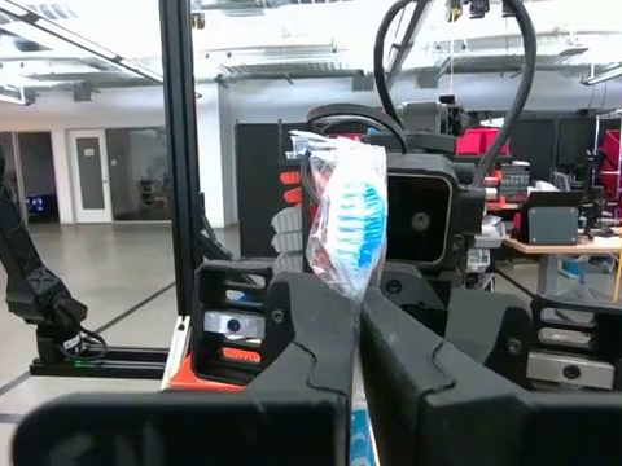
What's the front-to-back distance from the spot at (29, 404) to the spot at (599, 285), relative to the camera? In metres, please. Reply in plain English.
Subtracting the depth of the spot at (29, 404) from that of the spot at (599, 285) gives 1.34 m.

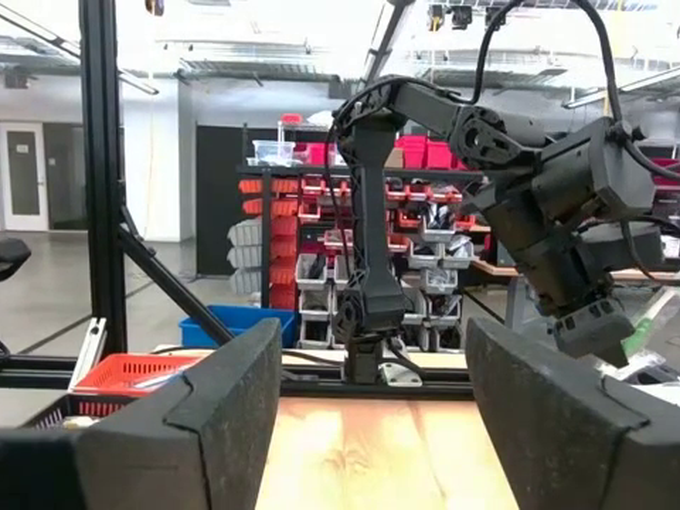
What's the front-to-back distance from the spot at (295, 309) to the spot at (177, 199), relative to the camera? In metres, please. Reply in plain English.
Subtracting the depth of the spot at (295, 309) from that of the spot at (177, 199) gives 2.73 m.

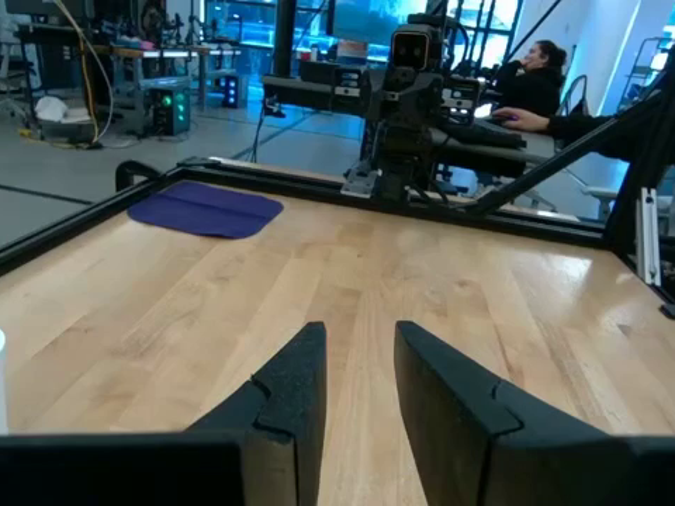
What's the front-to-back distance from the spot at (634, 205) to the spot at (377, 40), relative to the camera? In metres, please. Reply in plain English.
Subtracting the depth of the spot at (634, 205) from that of the spot at (377, 40) gives 0.41 m.

